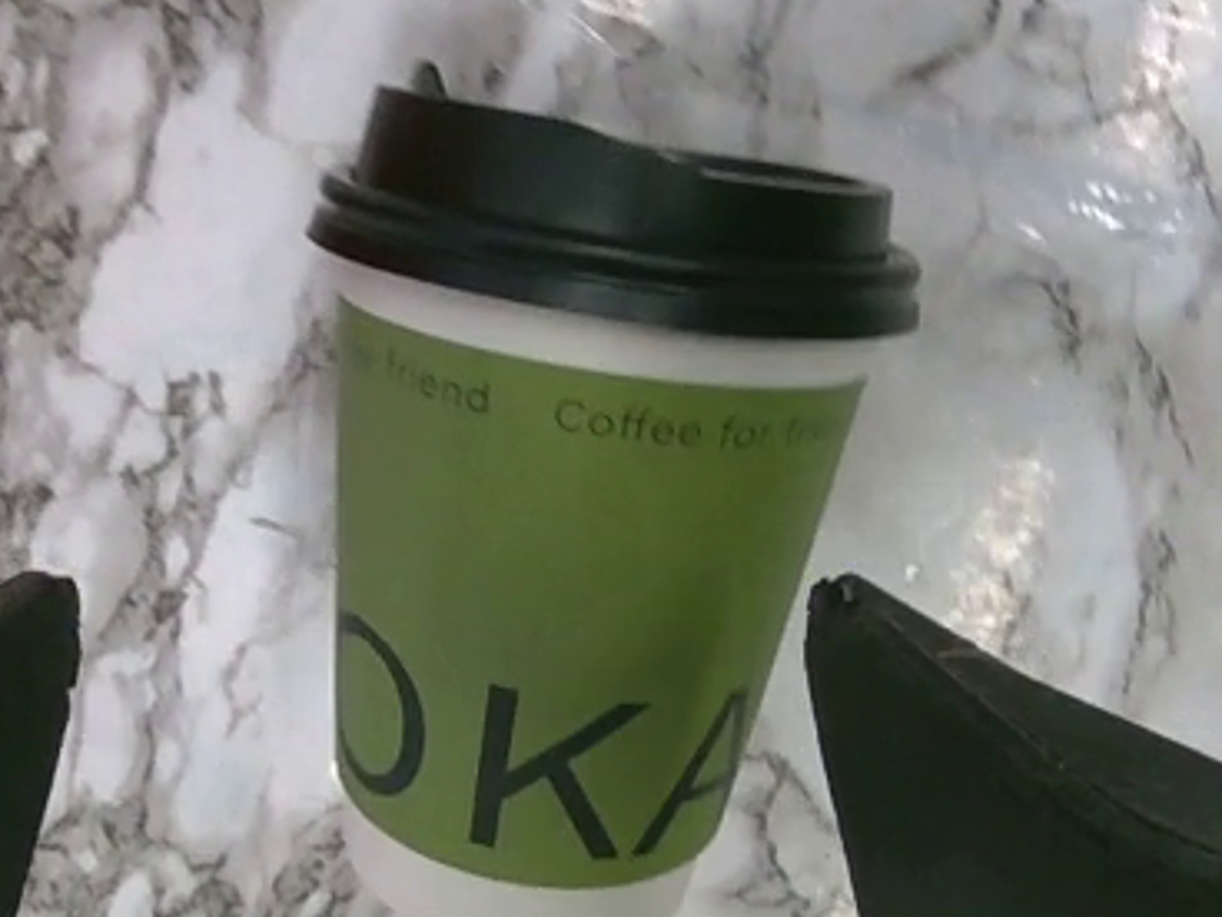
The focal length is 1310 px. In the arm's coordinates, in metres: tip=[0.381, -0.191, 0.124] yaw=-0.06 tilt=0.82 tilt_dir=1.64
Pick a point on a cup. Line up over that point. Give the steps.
Cup: pixel (606, 343)
Spot straight below the gripper: (470, 574)
Error right in the image ≈ 0.018 m
Error up in the image ≈ 0.030 m
Image right, in the arm's axes = (cos(yaw), sin(yaw)) = (cos(-0.06), sin(-0.06)) = (0.998, -0.060)
Image up, in the arm's axes = (-sin(yaw), cos(yaw)) = (0.060, 0.998)
Move = error right · image right + error up · image up = 0.018 · (0.998, -0.060) + 0.030 · (0.060, 0.998) = (0.020, 0.029) m
Goal = tip + move = (0.381, -0.191) + (0.020, 0.029) = (0.401, -0.162) m
Length of the move = √(0.020² + 0.029²) = 0.035 m
Already lined up (within 0.02 m)? 0.035 ≥ 0.02, so no
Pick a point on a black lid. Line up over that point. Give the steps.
Black lid: pixel (473, 197)
Spot straight below the gripper: (470, 574)
Error right in the image ≈ 0.002 m
Error up in the image ≈ 0.048 m
Image right, in the arm's axes = (cos(yaw), sin(yaw)) = (cos(-0.06), sin(-0.06)) = (0.998, -0.060)
Image up, in the arm's axes = (-sin(yaw), cos(yaw)) = (0.060, 0.998)
Move = error right · image right + error up · image up = 0.002 · (0.998, -0.060) + 0.048 · (0.060, 0.998) = (0.005, 0.048) m
Goal = tip + move = (0.381, -0.191) + (0.005, 0.048) = (0.386, -0.143) m
Length of the move = √(0.005² + 0.048²) = 0.048 m
Already lined up (within 0.02 m)? 0.048 ≥ 0.02, so no
